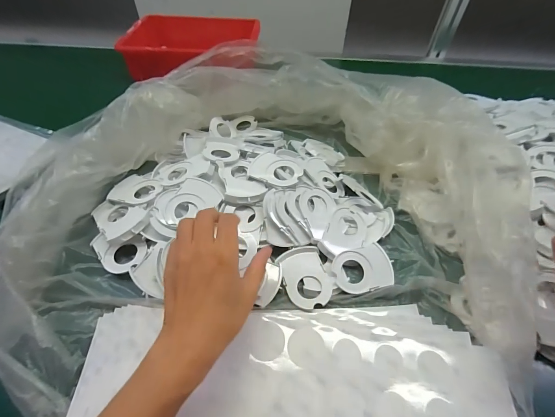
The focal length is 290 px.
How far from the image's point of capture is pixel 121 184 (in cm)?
41.9

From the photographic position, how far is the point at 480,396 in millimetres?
274

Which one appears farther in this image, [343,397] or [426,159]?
[426,159]

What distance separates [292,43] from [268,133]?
0.916 meters

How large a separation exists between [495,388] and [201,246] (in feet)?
1.028

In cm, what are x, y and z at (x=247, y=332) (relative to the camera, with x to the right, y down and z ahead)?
(-3.2, 13.4, 30.9)

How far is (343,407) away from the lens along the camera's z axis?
0.890 ft

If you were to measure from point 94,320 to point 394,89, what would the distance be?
1.628 feet

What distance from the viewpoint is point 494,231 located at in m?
0.314

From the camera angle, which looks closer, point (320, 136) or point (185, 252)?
point (185, 252)

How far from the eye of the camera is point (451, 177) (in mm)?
362

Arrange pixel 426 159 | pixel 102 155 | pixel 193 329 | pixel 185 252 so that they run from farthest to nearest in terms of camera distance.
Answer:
pixel 426 159 > pixel 102 155 > pixel 185 252 > pixel 193 329

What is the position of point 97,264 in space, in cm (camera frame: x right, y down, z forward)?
(-22.1, 6.9, 35.1)

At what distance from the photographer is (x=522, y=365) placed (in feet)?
0.891

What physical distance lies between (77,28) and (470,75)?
1.929 meters

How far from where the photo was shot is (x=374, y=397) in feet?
0.906

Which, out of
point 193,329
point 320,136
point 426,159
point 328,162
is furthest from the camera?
point 320,136

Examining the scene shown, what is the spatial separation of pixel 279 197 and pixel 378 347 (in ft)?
0.687

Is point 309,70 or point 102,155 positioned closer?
point 102,155

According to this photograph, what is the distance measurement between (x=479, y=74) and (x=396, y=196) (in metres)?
0.635

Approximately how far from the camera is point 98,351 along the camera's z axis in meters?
0.302

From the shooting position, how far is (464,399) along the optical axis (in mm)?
275

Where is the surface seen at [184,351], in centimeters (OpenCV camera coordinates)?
(-7.3, 11.2, 22.5)
